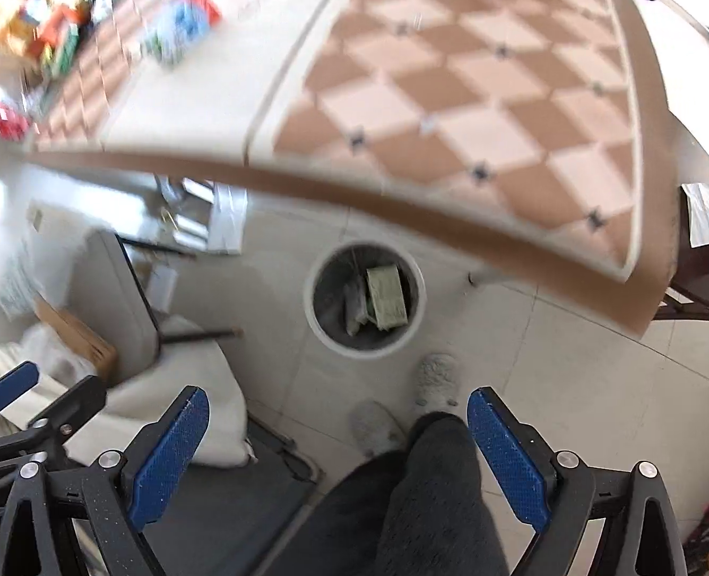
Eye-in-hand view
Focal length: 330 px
The spot at [229, 330] is how far from the camera?
0.933 meters

camera to the spot at [517, 114] distance pls
0.184 meters

what depth is the spot at [361, 142] at
0.205 meters

How far off is the spot at [249, 557] from whoever took this picture?
0.464 meters

Give me the direct distance from the spot at [618, 293] to the spot at [401, 40].
0.248 meters

Now find how far the spot at [517, 114] is from the spot at [249, 557].
0.781 meters

What's the depth to the spot at [618, 293]?
0.172 meters

